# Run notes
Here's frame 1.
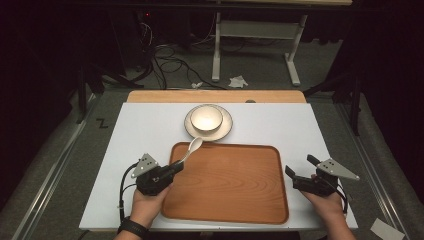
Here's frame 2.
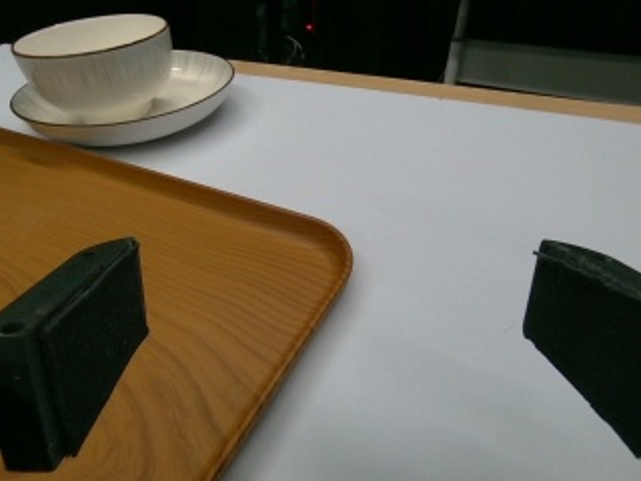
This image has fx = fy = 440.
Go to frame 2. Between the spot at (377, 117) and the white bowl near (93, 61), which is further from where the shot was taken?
the spot at (377, 117)

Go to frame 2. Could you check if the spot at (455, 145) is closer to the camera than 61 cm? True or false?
true

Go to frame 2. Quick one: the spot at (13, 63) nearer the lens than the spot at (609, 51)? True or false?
true

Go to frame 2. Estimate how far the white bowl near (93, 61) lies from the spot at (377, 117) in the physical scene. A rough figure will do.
around 22 cm

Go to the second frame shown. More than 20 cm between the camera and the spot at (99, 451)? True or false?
false

